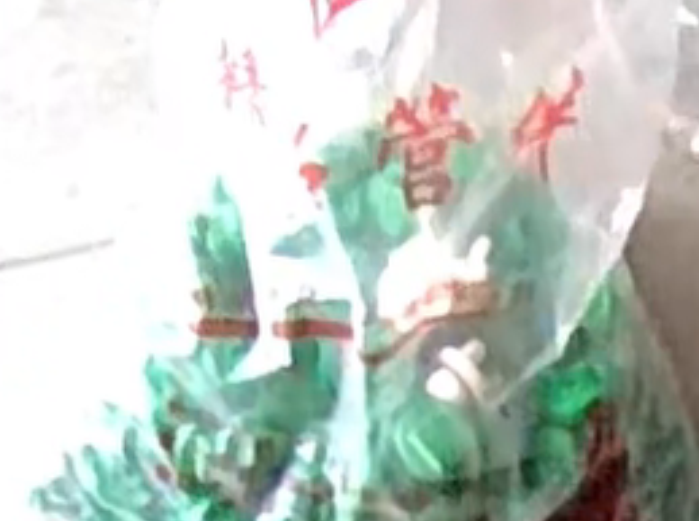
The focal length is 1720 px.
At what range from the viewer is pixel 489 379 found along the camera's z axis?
0.696 m

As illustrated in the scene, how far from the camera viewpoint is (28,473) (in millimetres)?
759

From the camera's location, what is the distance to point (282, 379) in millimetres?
675

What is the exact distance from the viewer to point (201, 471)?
2.291 ft

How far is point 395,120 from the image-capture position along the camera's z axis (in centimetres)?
61.7

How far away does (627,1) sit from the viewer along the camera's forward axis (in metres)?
0.701

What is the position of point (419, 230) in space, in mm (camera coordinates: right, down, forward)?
(30, -13, 750)

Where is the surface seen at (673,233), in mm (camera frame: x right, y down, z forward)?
(150, -12, 809)

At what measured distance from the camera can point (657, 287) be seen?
792 millimetres

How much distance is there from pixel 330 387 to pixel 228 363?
0.043 meters

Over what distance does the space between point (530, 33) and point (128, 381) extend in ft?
0.714

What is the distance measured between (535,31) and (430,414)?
0.163 m

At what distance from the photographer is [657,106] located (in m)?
0.715

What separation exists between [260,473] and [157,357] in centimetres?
6.2

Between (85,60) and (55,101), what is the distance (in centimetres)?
2.7

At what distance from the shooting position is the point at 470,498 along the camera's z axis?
0.669m

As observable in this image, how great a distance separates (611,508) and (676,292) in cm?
13.3

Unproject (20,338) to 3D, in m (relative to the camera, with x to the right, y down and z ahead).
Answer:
(-0.149, 0.035, 0.773)
